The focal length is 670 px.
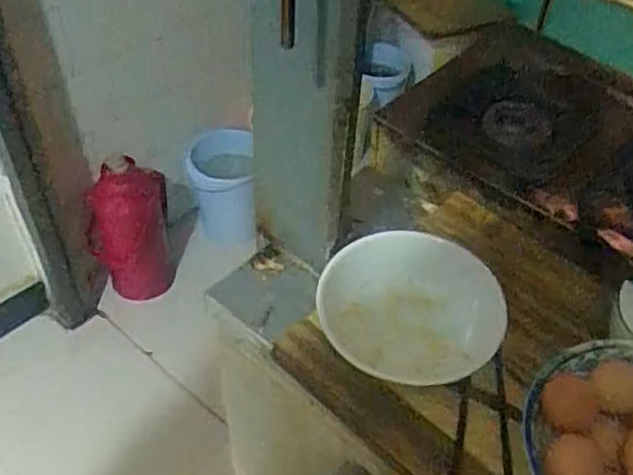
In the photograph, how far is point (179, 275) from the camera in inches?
66.40

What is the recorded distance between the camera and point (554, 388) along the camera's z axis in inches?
20.85

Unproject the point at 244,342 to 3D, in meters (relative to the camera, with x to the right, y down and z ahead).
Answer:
(-0.072, 0.105, 0.670)

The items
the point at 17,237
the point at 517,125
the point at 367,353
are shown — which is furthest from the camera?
the point at 17,237

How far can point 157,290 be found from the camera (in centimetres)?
172.1

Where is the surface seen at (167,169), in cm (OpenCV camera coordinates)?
(-42.9, -19.6, 193.3)

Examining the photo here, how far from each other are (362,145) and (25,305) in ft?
3.573

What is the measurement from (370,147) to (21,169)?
84.9 centimetres

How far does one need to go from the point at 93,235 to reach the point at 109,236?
0.038m

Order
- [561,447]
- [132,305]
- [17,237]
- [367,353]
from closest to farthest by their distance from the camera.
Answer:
[561,447] → [367,353] → [17,237] → [132,305]

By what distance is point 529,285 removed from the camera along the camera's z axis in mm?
744

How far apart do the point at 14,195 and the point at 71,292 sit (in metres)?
0.309

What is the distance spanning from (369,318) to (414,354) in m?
0.055

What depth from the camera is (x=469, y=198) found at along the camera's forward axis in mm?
781

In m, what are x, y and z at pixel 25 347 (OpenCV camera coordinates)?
(-0.688, 0.260, 1.601)

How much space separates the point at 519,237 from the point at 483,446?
0.940ft

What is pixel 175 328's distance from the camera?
1669mm

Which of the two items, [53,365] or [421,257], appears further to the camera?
[53,365]

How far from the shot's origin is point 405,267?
654 mm

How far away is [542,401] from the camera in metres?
0.523

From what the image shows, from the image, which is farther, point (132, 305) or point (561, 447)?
point (132, 305)

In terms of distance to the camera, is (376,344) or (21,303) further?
(21,303)

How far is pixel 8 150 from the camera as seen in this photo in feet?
4.365
